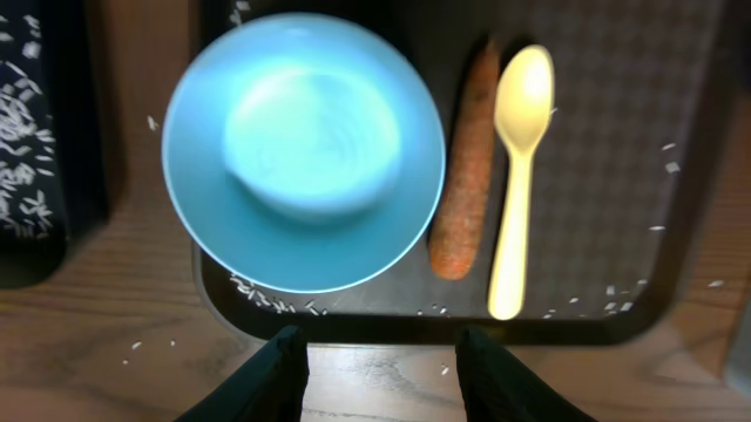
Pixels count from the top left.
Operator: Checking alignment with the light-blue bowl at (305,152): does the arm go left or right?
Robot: Left.
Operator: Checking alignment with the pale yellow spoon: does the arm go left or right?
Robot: Right.
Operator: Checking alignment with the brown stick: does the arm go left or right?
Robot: Right.
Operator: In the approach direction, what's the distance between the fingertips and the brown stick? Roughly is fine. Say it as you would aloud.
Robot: One hundred eighteen millimetres.
